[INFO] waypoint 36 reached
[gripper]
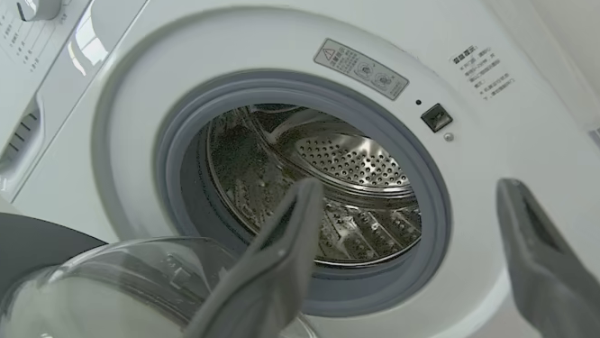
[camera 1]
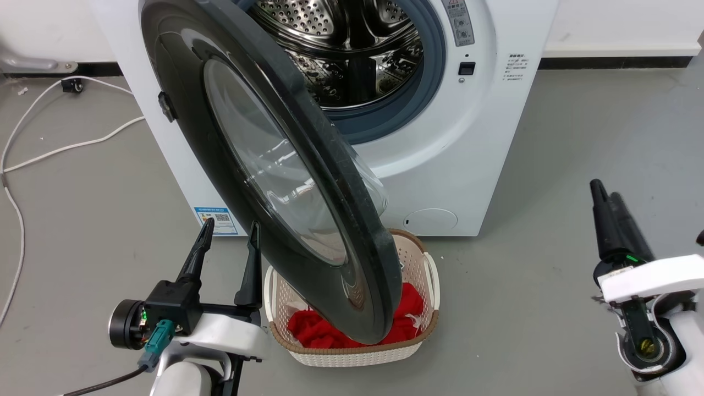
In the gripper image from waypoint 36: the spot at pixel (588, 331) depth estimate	6.6 cm
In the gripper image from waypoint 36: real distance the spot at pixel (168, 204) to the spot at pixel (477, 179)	37.6 cm
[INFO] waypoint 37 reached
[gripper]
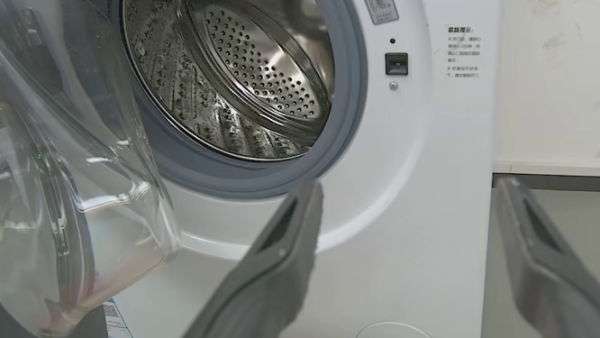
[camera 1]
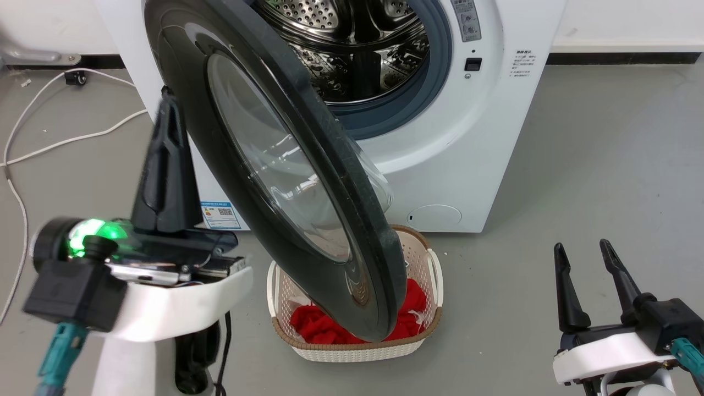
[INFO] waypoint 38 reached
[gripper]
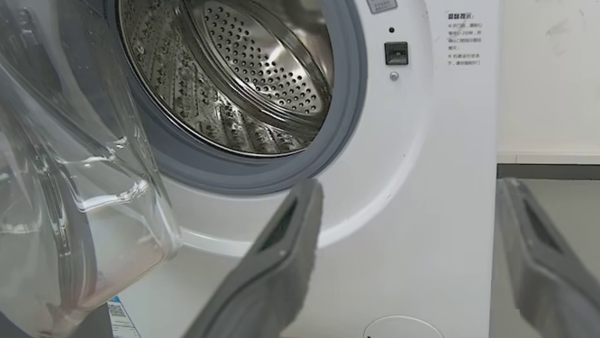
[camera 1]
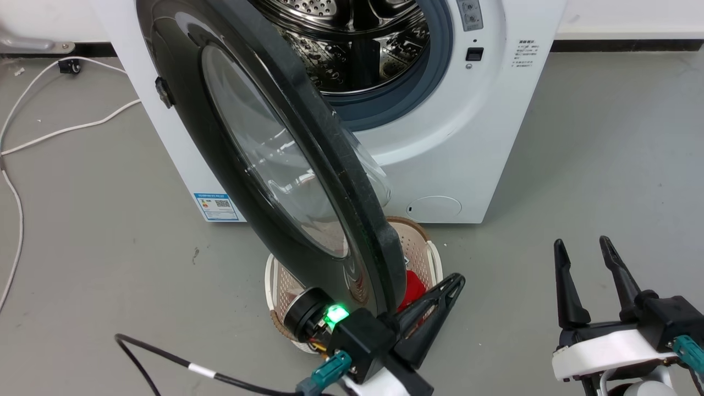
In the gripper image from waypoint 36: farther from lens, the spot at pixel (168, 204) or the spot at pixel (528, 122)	the spot at pixel (168, 204)
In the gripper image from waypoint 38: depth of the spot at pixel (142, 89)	64.9 cm
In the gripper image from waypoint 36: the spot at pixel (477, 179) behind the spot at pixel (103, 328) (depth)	9.5 cm
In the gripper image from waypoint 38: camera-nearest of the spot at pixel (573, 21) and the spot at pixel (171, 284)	the spot at pixel (171, 284)
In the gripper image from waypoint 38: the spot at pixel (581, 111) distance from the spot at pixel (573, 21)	20.8 cm
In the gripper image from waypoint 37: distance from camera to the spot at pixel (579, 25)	84.3 cm
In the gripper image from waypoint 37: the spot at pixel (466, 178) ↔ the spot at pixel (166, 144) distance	38.4 cm
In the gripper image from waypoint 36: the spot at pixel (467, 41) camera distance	33.9 cm
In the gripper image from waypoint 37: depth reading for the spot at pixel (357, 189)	52.4 cm
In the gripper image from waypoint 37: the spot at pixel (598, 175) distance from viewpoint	95.6 cm
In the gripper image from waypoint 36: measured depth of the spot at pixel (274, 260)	9.1 cm
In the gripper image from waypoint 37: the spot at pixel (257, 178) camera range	57.1 cm
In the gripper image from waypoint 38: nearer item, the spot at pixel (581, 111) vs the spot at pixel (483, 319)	the spot at pixel (483, 319)
